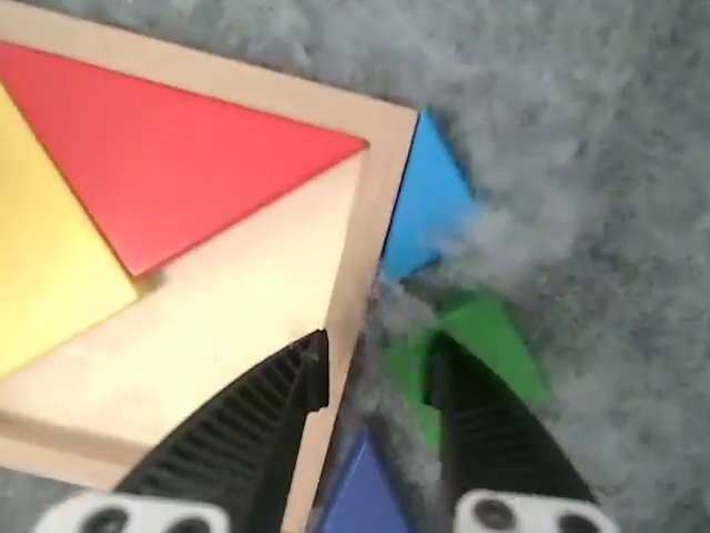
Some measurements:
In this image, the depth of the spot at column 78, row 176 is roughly 12.9cm.
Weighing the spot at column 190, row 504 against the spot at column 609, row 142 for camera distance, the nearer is the spot at column 190, row 504.
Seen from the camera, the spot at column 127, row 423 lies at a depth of 14.8cm.
